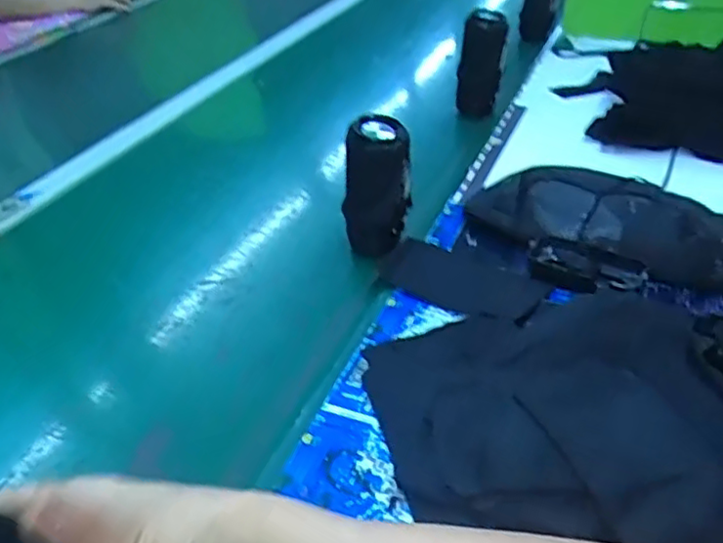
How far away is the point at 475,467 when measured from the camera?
440 mm

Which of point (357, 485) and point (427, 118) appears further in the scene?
point (427, 118)

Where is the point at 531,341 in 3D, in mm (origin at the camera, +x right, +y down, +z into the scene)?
(131, 54, 504)

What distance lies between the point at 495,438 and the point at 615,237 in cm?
31.4

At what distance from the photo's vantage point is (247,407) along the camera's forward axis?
0.63 m

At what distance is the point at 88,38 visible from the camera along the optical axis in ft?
4.45

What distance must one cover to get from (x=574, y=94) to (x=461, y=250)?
424 mm

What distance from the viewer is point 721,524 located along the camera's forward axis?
402 millimetres

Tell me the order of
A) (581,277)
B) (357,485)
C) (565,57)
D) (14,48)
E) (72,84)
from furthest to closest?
(72,84) → (14,48) → (565,57) → (581,277) → (357,485)

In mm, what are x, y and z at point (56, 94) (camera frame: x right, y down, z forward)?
(-643, -374, 1373)

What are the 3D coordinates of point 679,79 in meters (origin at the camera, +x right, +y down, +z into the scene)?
(0.410, -0.247, 0.839)

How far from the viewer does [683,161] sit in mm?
782

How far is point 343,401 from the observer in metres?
0.54

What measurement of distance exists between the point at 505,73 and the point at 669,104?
0.22m

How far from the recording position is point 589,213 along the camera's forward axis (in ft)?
2.20

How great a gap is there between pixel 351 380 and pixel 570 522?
0.691 feet

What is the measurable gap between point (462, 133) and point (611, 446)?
649mm

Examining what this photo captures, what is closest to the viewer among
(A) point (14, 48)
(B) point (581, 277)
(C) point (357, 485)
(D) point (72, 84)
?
(C) point (357, 485)

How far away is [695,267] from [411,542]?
0.42m

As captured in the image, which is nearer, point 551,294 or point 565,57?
point 551,294

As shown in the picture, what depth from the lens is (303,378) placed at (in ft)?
2.04

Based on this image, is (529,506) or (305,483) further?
(305,483)

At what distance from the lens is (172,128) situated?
892 mm
